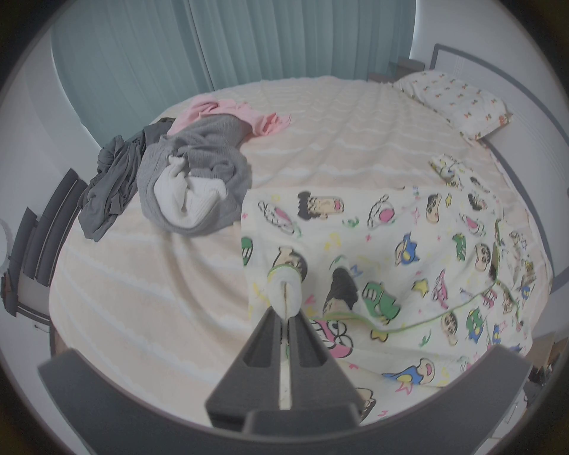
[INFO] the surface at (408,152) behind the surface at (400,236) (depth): 3.7 inches
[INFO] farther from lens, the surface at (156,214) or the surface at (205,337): the surface at (156,214)
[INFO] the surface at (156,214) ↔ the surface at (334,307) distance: 9.2 inches
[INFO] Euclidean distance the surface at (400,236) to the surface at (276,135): 11.9 inches
